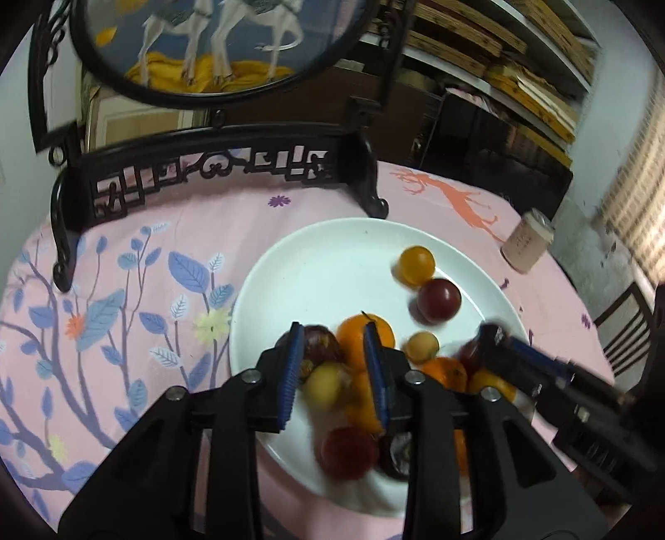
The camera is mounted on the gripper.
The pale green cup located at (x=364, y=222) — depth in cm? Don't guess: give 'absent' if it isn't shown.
absent
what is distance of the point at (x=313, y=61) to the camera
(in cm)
20.3 cm
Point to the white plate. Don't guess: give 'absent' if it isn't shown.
(x=324, y=249)
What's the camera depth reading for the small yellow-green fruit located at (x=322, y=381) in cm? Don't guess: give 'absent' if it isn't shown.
13.1 cm
